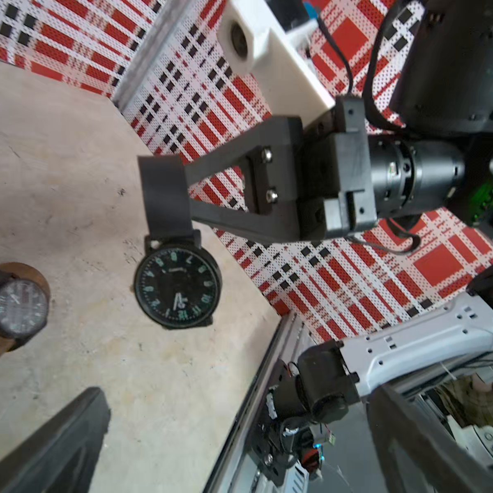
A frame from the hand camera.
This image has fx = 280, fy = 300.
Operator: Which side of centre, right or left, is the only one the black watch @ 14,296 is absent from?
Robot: Right.
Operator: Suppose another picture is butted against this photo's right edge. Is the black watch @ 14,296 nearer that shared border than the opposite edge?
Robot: No.
